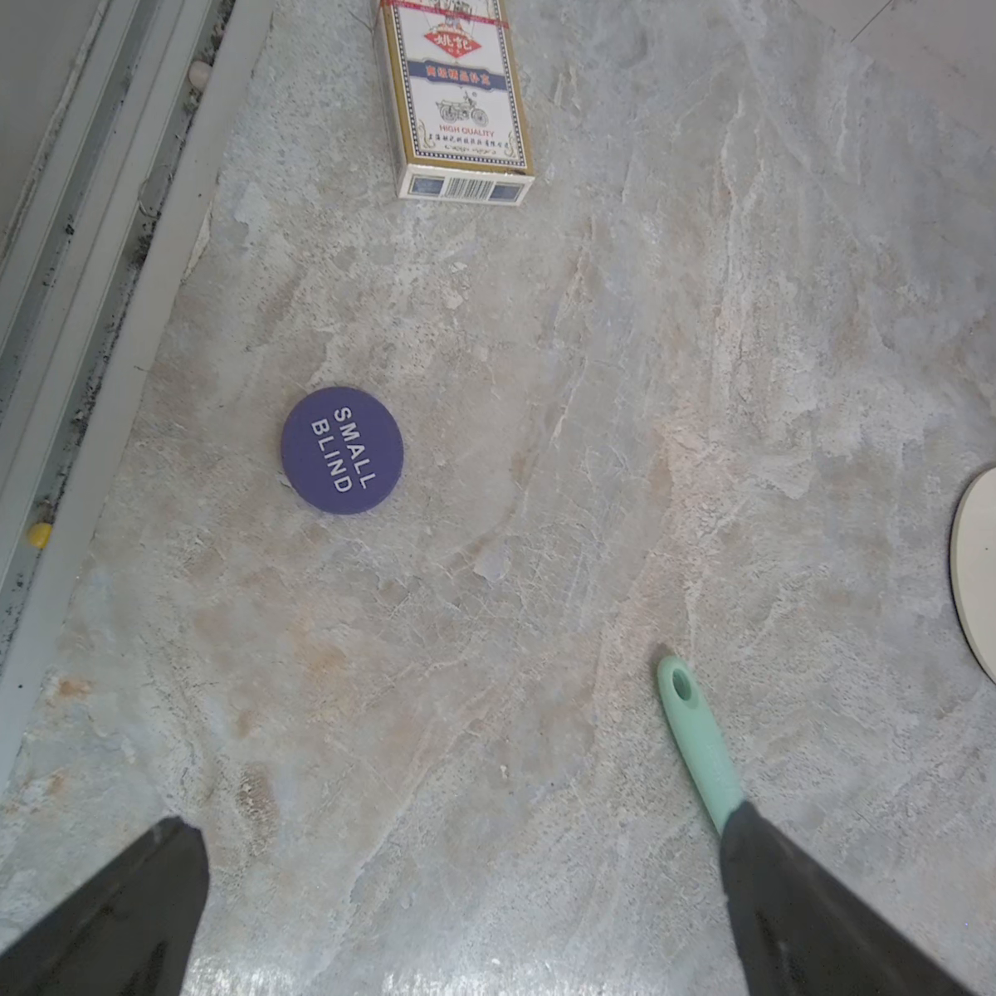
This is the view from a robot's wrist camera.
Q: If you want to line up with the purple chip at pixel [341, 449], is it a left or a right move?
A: left
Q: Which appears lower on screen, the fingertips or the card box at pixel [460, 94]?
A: the fingertips
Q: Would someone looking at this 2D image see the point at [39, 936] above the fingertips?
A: no
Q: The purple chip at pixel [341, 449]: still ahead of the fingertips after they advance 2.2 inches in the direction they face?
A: yes
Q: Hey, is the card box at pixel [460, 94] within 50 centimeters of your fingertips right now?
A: yes
